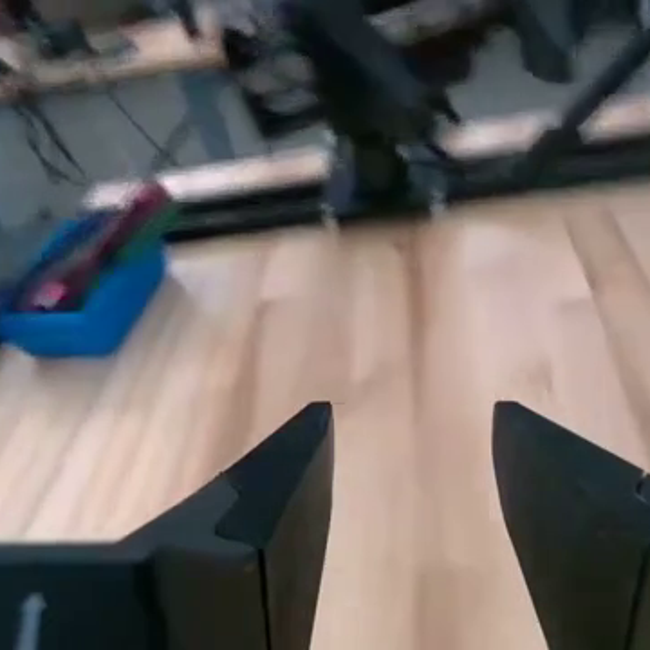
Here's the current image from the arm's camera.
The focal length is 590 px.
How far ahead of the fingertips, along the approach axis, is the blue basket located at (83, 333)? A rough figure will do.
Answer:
Approx. 359 mm
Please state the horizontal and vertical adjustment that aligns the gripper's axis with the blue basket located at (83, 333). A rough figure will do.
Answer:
246 mm left and 113 mm down
